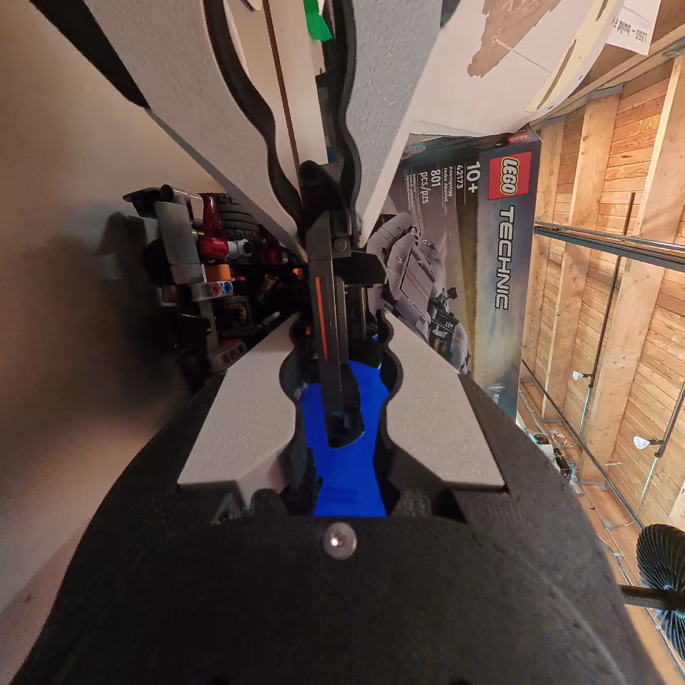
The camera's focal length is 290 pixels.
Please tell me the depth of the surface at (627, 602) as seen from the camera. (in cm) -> 89.1 cm.
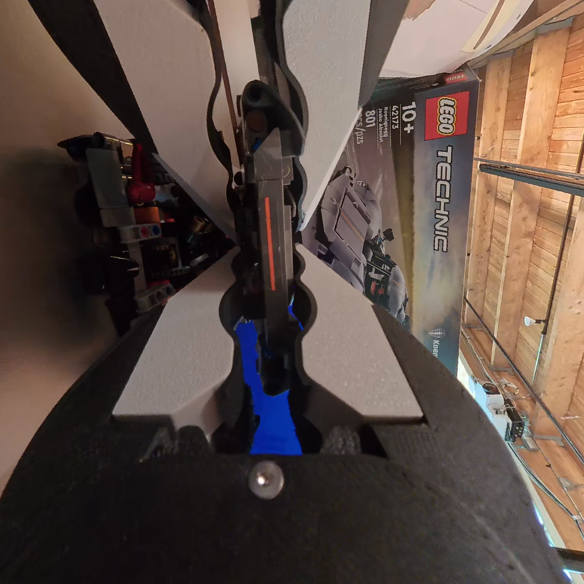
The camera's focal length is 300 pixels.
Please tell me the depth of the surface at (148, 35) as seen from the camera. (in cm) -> 6.9 cm.
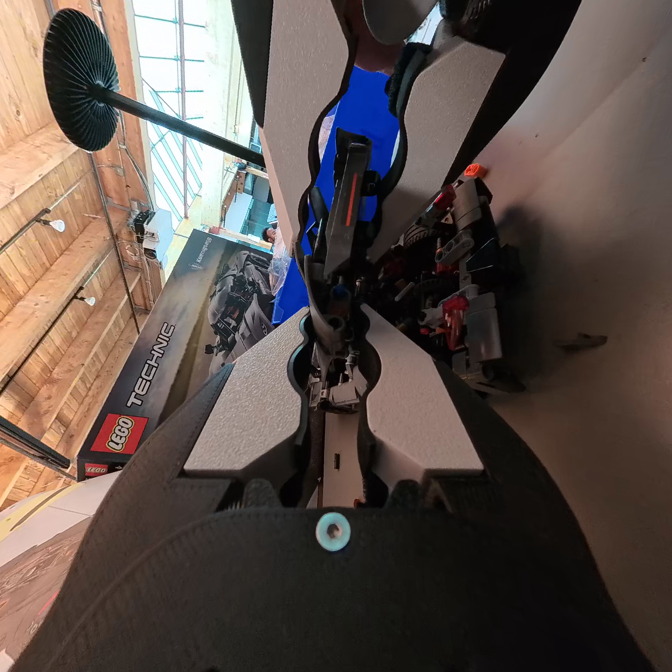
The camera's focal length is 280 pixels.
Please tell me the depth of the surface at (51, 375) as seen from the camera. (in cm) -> 376.3 cm.
